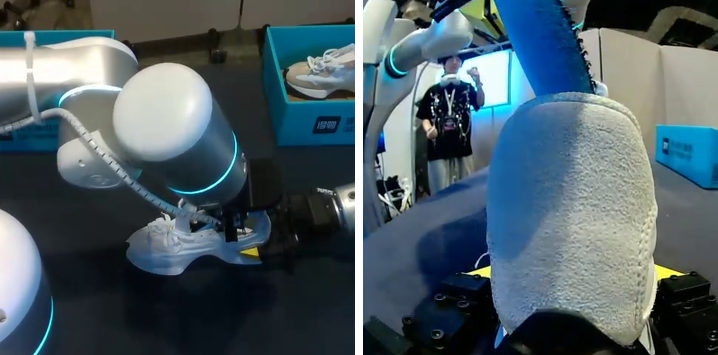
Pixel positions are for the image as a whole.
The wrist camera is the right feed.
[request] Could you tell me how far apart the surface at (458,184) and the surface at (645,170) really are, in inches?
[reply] 19.6 inches or so.
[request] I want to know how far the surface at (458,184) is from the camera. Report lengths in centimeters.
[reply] The camera is 48.9 centimeters from the surface at (458,184).
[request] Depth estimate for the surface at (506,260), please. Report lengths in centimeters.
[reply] Approximately 7.0 centimeters.
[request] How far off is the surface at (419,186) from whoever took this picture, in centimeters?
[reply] Maybe 260.7 centimeters.
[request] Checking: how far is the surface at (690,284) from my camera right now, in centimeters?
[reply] Looks like 5.6 centimeters.
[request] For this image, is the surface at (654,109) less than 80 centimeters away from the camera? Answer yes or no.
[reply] no
